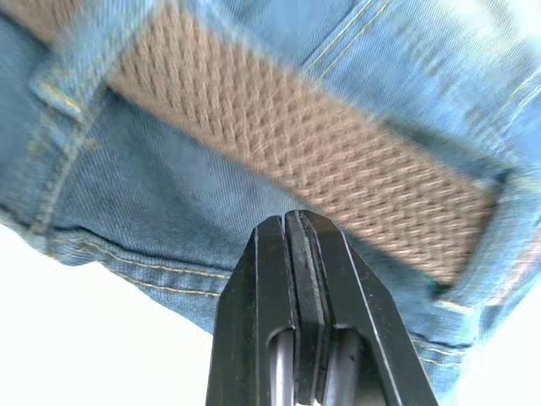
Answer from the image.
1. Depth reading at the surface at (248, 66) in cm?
The camera sees the surface at (248, 66) at a depth of 9.8 cm.
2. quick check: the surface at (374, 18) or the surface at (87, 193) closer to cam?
Of the surface at (374, 18) and the surface at (87, 193), the one in front from the camera's view is the surface at (87, 193).
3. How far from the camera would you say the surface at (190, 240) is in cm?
The range from the camera to the surface at (190, 240) is 11.0 cm.
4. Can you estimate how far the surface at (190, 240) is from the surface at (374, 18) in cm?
Going straight from the surface at (374, 18) to the surface at (190, 240) covers 10.9 cm.
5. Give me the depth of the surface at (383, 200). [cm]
The z-distance from the camera to the surface at (383, 200) is 10.9 cm.
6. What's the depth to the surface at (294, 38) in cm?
The z-distance from the camera to the surface at (294, 38) is 11.9 cm.
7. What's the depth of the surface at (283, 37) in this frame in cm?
The distance between the lens and the surface at (283, 37) is 11.7 cm.
